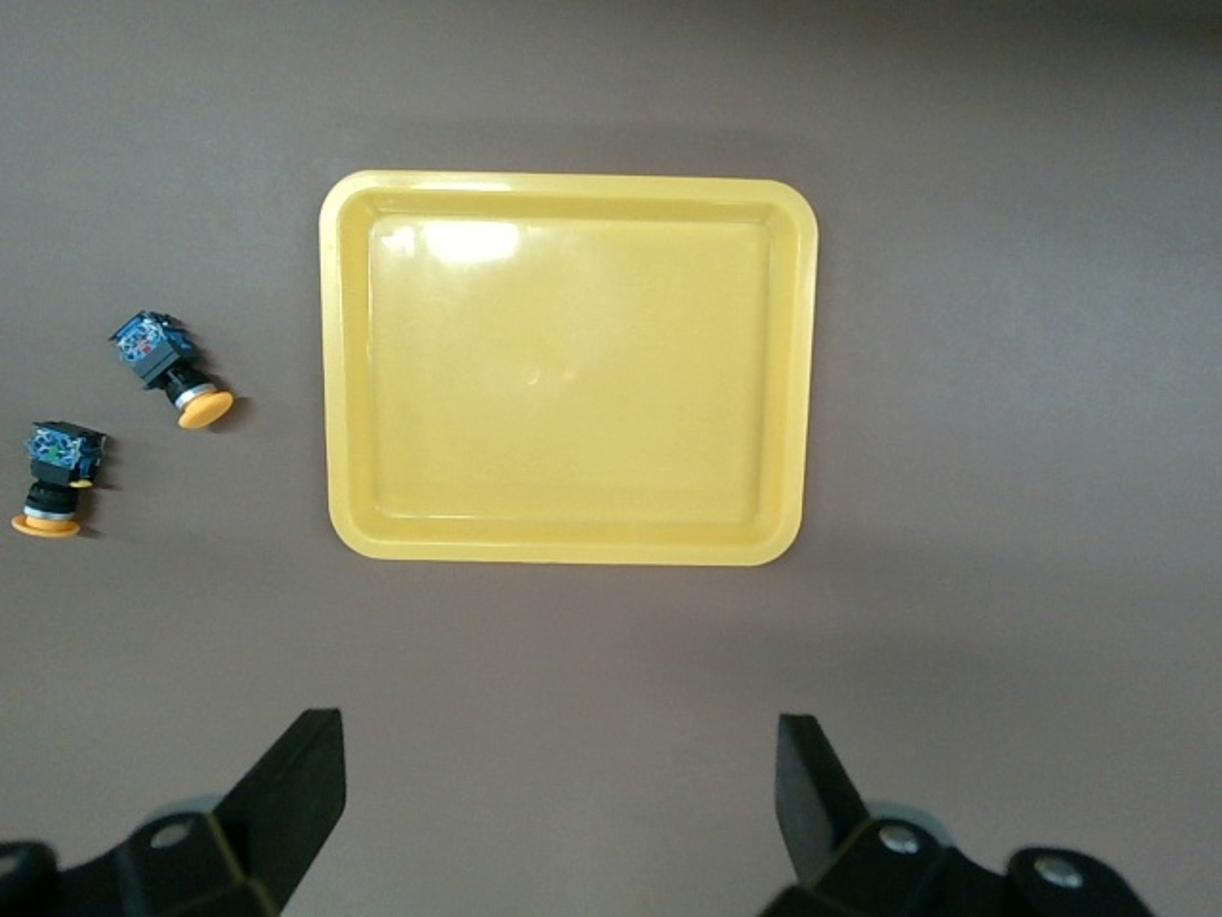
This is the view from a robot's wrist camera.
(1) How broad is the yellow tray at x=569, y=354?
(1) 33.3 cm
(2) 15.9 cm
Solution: (1)
